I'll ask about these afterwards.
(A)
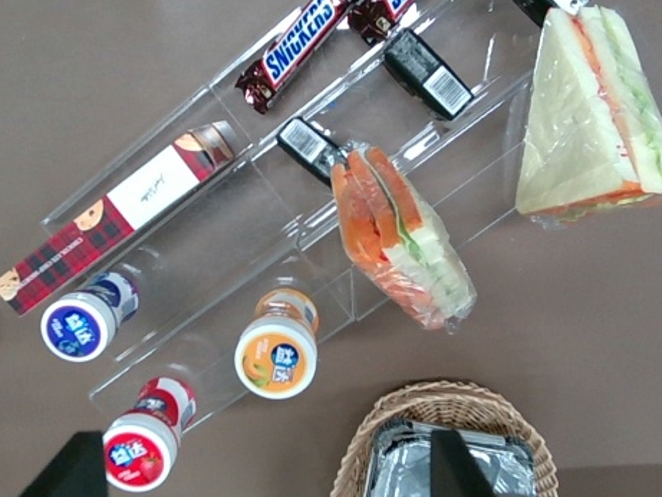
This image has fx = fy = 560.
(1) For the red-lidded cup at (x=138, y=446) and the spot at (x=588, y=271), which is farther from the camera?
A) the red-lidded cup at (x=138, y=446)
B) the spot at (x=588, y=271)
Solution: B)
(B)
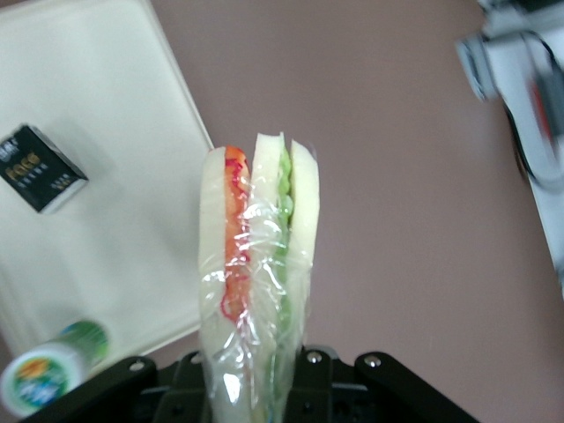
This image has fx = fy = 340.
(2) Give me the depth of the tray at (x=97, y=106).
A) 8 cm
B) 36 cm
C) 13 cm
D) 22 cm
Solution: B)
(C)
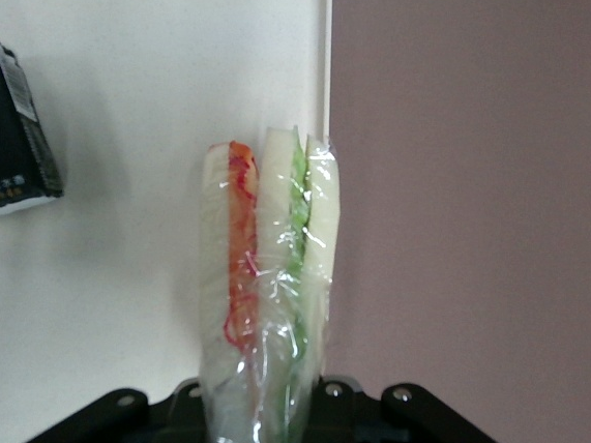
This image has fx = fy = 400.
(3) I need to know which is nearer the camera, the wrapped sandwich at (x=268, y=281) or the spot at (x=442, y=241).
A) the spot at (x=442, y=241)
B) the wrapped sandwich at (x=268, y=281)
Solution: B)
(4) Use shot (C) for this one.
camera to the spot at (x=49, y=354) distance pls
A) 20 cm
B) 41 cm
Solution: A)
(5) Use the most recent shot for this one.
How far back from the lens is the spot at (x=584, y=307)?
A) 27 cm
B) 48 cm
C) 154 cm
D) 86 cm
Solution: A)
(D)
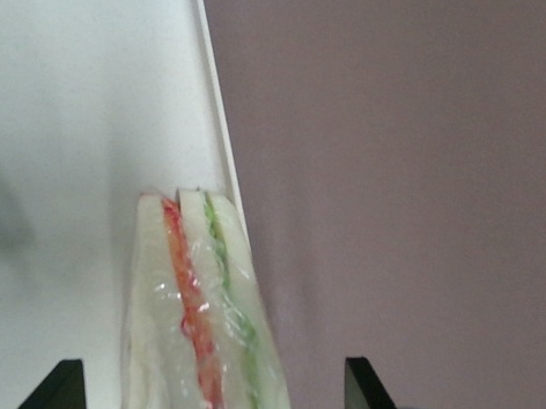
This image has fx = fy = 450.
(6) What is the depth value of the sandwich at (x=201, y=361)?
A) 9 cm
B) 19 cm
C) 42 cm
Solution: B)
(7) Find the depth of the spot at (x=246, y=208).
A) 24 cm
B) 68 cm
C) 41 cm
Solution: A)
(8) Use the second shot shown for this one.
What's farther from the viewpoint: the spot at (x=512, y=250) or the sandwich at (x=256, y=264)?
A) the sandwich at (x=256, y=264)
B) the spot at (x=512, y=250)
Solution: B)
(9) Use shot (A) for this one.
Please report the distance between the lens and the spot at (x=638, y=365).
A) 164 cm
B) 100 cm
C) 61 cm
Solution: C)
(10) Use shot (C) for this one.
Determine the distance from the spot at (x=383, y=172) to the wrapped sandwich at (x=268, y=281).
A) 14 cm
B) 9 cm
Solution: A)
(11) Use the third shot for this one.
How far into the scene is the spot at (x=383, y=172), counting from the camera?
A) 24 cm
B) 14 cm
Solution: A)
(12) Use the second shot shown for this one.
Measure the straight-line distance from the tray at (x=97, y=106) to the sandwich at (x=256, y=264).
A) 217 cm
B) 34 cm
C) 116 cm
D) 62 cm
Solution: B)
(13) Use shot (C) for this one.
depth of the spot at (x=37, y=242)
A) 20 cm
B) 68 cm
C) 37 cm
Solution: A)
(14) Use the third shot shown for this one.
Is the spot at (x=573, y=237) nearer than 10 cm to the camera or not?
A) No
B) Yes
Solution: A)
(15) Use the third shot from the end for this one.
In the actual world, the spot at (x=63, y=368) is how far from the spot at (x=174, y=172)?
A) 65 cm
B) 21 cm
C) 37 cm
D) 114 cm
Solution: B)
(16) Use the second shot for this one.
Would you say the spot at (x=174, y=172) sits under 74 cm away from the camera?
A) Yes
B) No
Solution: A)
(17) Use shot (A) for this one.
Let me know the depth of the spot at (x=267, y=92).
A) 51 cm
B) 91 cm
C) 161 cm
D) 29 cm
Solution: A)
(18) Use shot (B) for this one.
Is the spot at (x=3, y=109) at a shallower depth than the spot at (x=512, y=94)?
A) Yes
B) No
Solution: A)
